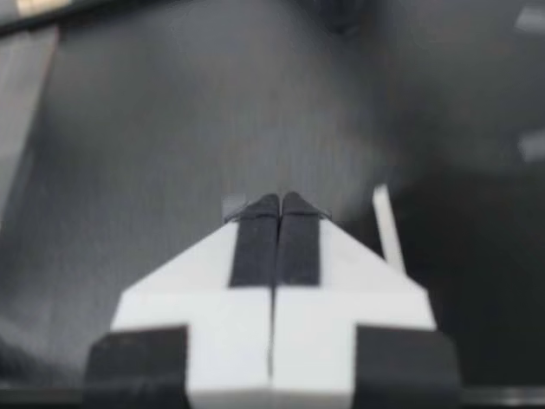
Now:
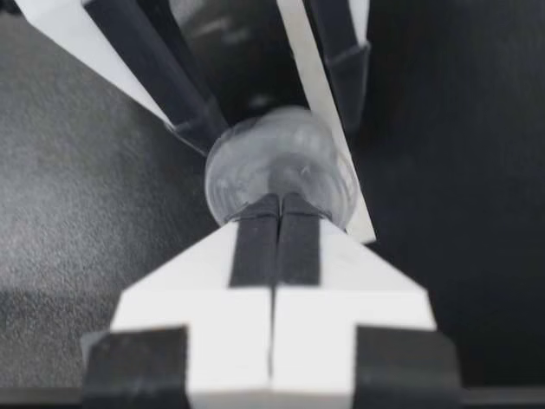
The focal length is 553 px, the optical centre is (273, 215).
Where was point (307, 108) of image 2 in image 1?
hidden
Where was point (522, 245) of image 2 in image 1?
out of view
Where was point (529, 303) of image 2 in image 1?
out of view
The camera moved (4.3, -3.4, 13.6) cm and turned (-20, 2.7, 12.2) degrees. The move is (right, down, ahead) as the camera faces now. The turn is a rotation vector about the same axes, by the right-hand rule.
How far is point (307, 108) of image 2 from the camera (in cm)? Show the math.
Same point in image 1: hidden, so can't triangulate
Depth ≈ 20.5 cm
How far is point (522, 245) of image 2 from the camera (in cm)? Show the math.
Same point in image 1: out of view, so can't triangulate
Depth ≈ 17.1 cm
